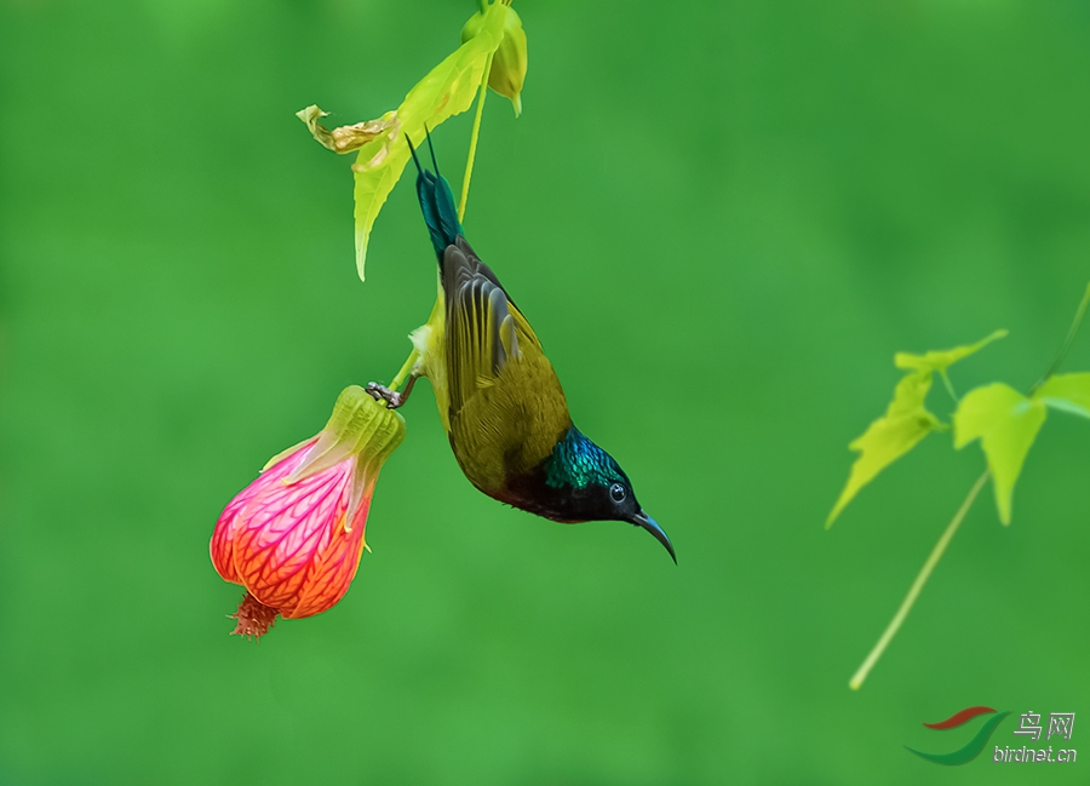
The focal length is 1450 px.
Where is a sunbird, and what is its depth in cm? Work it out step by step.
Position in the image: (506, 390)
Opposite edges: (408, 143), (673, 557)
Apparent size = √((673 - 408)² + (557 - 143)²) = 492 px
Actual size ≈ 10.1 cm
Distance from the camera = focal length · actual size / apparent size = 1450 · 10.1 / 492 = 29.8 cm
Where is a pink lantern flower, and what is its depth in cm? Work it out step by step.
Position in the image: (305, 516)
Opposite edges: (235, 632), (378, 402)
Apparent size = √((378 - 235)² + (632 - 402)²) = 271 px
Actual size ≈ 5.3 cm
Distance from the camera = focal length · actual size / apparent size = 1450 · 5.3 / 271 = 28.4 cm
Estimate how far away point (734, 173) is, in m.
0.351
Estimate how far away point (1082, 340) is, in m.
0.341
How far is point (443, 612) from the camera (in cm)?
36.2
